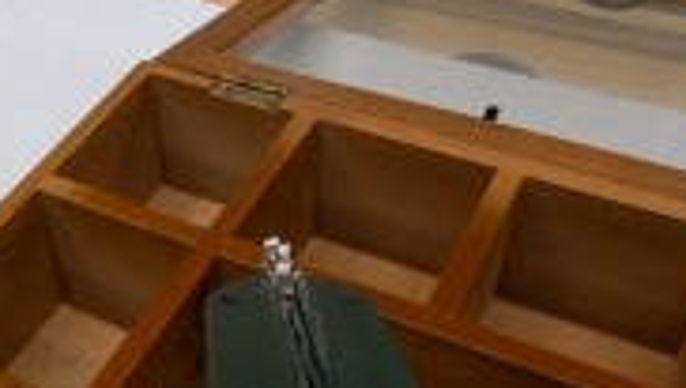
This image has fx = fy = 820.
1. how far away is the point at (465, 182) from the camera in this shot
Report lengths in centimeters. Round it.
Approx. 25 cm.
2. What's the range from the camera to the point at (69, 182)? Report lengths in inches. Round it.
Approx. 9 in.
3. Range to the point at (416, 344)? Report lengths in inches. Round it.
Approx. 8 in.
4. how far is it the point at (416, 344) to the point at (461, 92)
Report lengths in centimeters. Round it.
Approx. 15 cm.
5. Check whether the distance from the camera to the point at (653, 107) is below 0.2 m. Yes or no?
No.
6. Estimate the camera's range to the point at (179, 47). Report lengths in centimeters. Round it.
Approx. 30 cm.
